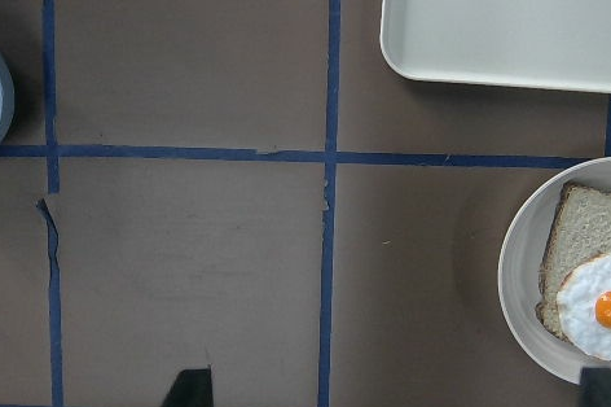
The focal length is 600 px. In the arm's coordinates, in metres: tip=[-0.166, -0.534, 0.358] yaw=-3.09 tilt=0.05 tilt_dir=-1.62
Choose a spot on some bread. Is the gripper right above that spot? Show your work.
Bread: pixel (594, 220)
Going straight down, the gripper lands at: (359, 208)
Offset right in the picture ≈ 0.195 m
Offset up in the picture ≈ -0.011 m
Picture right, in the arm's axes = (cos(yaw), sin(yaw)) = (cos(-3.09), sin(-3.09)) = (-0.999, -0.052)
Picture up, in the arm's axes = (-sin(yaw), cos(yaw)) = (0.052, -0.999)
Move = offset right × picture right + offset up × picture up = 0.195 × (-0.999, -0.052) + (-0.011) × (0.052, -0.999) = (-0.195, 0.001) m
New position = tip + move = (-0.166, -0.534) + (-0.195, 0.001) = (-0.361, -0.533) m
Length of the move = √((-0.195)² + 0.001²) = 0.195 m
Lined up (within 0.02 m)? 0.195 ≥ 0.02, so no
